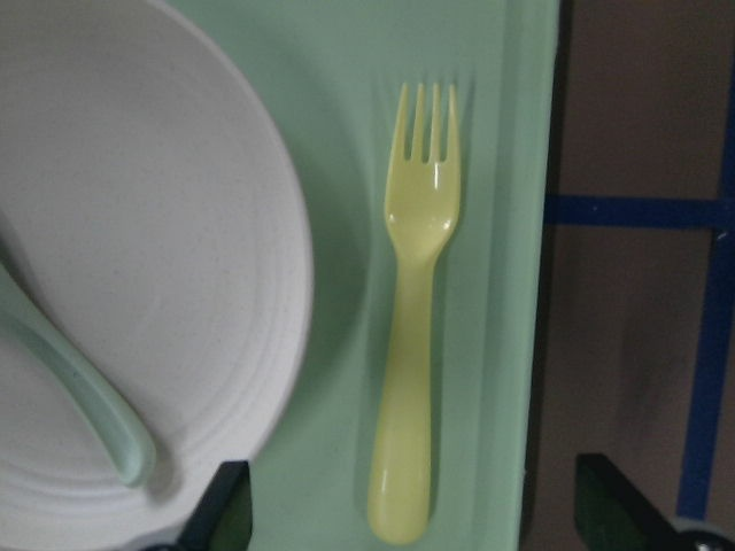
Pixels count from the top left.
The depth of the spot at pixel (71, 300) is 20.2 centimeters.
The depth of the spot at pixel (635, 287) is 18.2 centimeters.
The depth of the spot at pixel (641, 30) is 17.4 centimeters.
